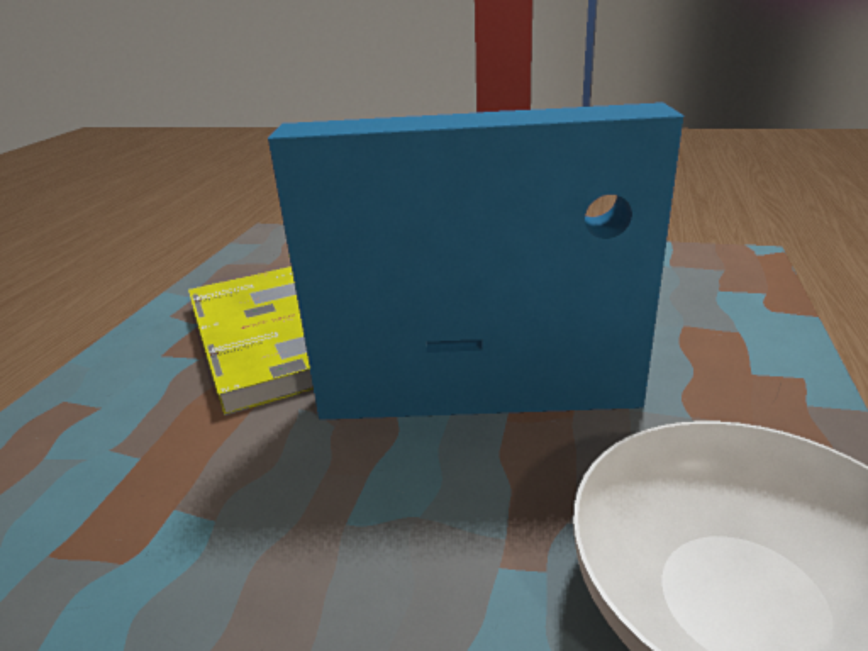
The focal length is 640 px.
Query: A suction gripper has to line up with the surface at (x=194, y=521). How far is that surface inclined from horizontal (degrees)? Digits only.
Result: 0
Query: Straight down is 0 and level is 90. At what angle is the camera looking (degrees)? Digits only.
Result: 60
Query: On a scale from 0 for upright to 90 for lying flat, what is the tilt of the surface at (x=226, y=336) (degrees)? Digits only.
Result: 90
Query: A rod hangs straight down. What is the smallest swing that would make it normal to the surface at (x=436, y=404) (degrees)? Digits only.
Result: 90
